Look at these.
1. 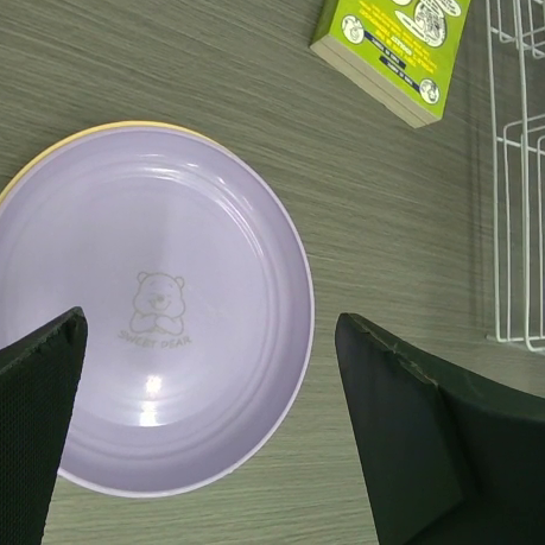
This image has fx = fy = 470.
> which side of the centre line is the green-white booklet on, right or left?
Right.
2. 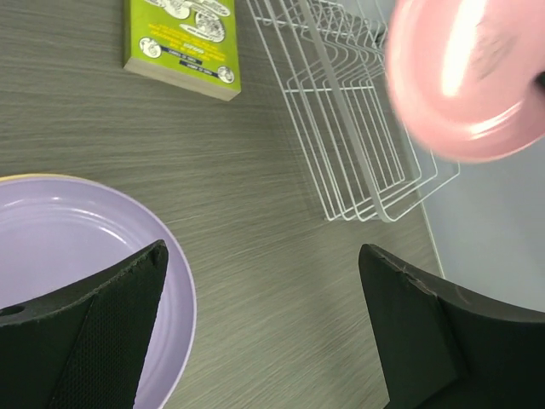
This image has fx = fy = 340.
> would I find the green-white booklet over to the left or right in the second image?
Left.
